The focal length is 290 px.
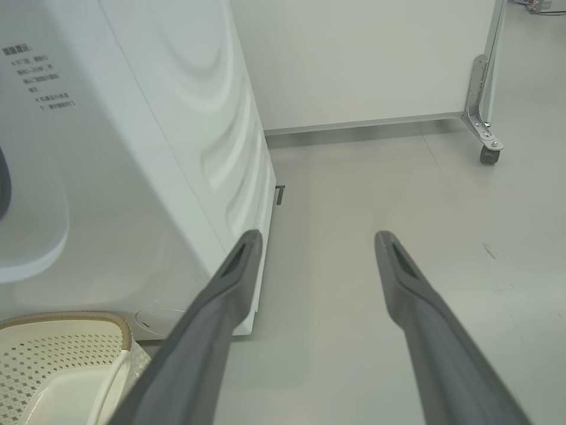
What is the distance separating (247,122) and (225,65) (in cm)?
12.3

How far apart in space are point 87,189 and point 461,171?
0.84 metres

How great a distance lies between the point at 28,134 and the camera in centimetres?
27.4

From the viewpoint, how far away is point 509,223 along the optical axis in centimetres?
60.7

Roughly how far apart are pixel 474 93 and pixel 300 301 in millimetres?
782

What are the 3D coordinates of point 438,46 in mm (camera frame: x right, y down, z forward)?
(412, -439, 756)

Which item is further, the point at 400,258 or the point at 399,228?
the point at 399,228

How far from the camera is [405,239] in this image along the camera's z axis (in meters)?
0.63

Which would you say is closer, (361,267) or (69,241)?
(69,241)

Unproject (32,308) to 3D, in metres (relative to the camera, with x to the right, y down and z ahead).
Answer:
(-0.391, 0.150, 0.456)

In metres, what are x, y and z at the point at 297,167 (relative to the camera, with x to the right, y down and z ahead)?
(0.045, -0.146, 0.944)

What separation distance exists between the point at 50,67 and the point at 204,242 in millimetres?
220

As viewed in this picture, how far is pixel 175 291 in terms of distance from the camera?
405 mm

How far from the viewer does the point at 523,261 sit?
1.736 ft

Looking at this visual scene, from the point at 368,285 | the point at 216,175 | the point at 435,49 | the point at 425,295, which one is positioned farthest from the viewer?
the point at 435,49

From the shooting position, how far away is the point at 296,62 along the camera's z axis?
816mm

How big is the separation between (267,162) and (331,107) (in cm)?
27.3

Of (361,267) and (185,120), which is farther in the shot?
(361,267)

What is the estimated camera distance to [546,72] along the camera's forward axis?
115.1 centimetres

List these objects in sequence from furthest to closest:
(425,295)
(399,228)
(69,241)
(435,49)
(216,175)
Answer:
1. (435,49)
2. (399,228)
3. (216,175)
4. (69,241)
5. (425,295)

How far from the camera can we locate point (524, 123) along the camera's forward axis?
0.89m

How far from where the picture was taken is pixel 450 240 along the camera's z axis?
0.61 meters

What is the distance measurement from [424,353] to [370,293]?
0.52 m
